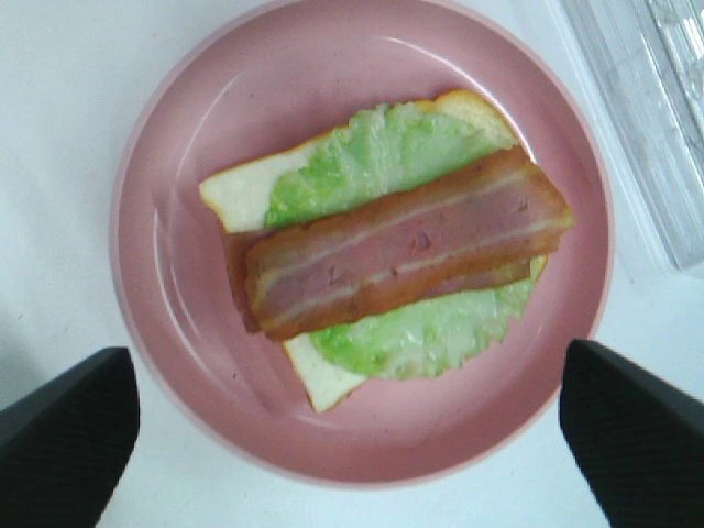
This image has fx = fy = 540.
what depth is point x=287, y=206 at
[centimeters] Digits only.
21.8
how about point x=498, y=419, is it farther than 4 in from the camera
Yes.
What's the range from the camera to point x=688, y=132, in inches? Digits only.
9.1
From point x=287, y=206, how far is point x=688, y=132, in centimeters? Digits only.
17.1
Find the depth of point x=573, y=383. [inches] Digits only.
4.6
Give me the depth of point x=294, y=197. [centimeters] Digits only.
21.8
